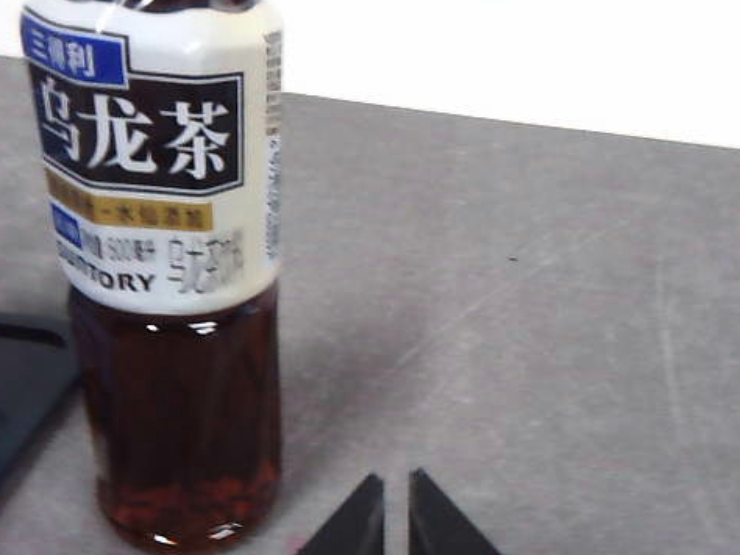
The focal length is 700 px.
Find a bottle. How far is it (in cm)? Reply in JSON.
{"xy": [153, 49], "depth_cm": 15.4}
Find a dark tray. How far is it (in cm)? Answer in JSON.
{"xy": [17, 357], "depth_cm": 31.3}
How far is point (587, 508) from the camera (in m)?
0.281
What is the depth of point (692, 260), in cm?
47.8
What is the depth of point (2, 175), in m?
0.459
